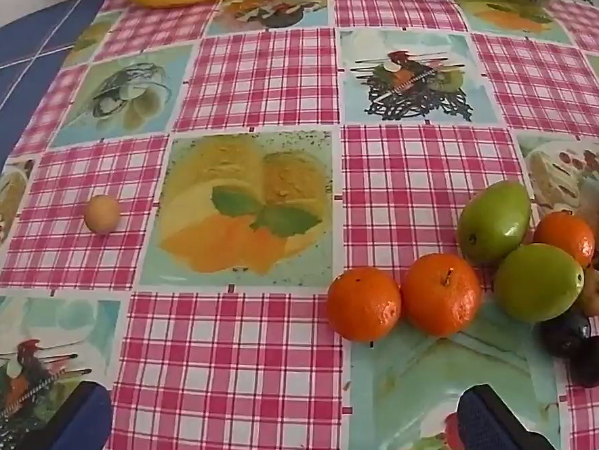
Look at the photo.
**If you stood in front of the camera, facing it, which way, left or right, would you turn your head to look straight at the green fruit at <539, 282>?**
left

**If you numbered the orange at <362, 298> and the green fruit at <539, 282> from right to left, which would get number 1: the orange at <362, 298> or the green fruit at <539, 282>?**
the green fruit

